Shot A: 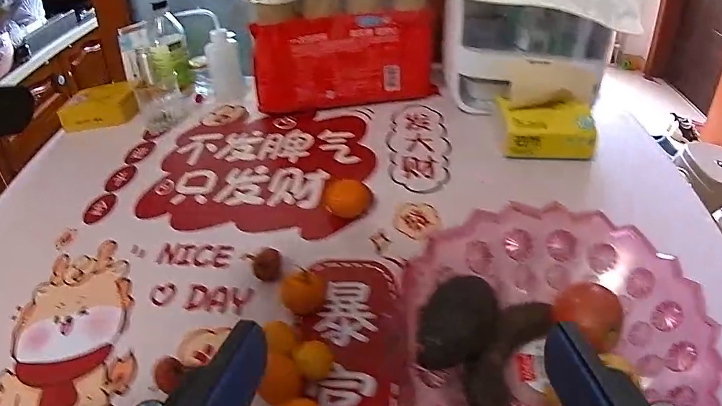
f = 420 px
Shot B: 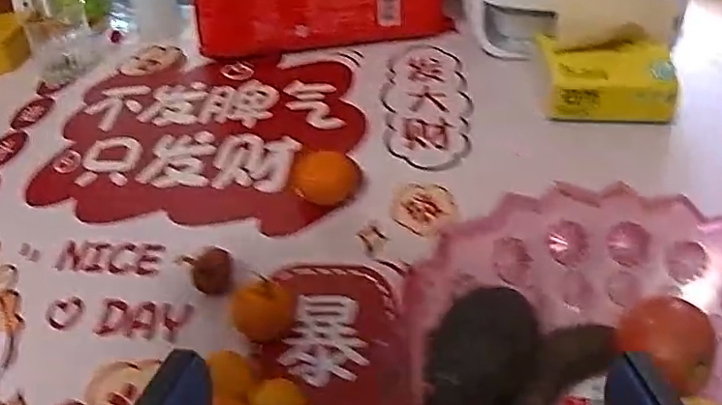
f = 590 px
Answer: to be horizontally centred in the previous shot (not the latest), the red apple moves left.
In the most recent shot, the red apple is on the right.
